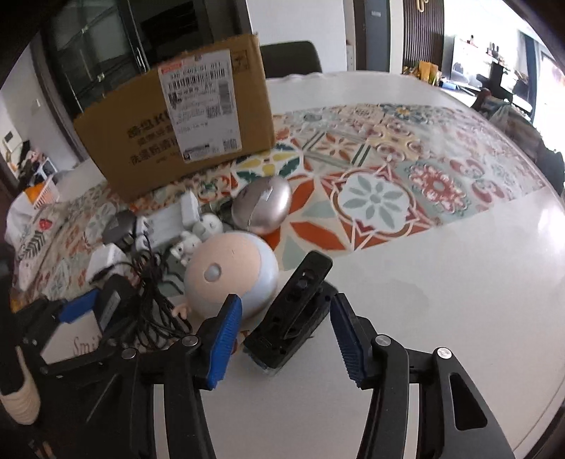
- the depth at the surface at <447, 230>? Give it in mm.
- About 170 mm.
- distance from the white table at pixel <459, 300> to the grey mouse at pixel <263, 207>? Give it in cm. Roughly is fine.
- About 18 cm.
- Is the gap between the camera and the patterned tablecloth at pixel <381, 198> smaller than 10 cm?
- No.
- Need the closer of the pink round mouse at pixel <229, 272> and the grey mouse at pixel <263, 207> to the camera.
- The pink round mouse.
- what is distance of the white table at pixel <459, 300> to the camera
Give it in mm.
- About 134 mm.
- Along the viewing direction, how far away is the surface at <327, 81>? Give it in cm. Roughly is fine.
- About 45 cm.
